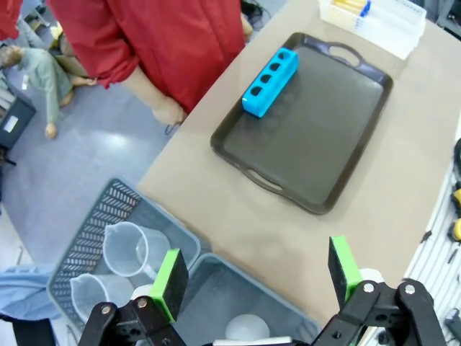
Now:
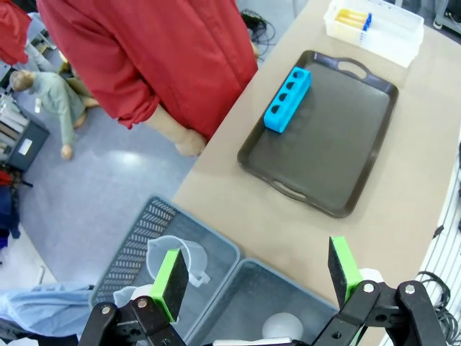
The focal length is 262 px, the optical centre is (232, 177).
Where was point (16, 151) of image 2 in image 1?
[2, 128]
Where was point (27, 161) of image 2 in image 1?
[11, 139]
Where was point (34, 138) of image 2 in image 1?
[20, 115]
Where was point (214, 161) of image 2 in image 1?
[186, 144]
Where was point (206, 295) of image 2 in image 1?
hidden
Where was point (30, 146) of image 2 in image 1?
[16, 124]
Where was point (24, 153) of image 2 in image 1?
[9, 130]
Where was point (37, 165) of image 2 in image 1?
[21, 143]
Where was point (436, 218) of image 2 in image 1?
[425, 222]
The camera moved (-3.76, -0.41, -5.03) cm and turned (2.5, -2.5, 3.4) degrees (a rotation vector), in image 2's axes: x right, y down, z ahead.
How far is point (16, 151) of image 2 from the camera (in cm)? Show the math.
Same point in image 1: (2, 128)
Lens distortion: too large to triangulate
Depth by eye ≈ 192.8 cm
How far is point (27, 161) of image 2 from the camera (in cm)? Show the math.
Same point in image 1: (11, 139)
Lens distortion: too large to triangulate
Depth by eye ≈ 209.3 cm
